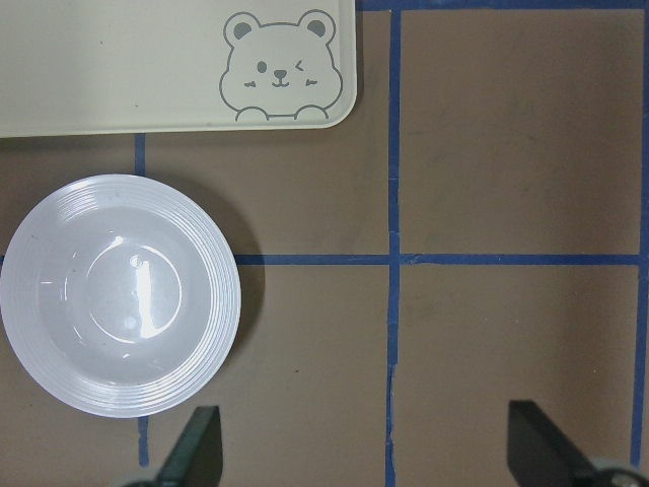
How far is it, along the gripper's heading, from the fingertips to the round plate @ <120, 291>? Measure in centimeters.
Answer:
Roughly 29.0 cm.
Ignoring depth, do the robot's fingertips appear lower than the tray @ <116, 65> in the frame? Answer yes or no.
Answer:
Yes.
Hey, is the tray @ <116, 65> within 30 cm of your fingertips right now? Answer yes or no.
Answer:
No.
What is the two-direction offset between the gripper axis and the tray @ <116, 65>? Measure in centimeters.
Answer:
Left 21.2 cm and up 19.9 cm.
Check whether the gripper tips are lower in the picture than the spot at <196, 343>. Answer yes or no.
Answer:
Yes.
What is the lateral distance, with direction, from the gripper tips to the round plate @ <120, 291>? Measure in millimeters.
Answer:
Left 211 mm.
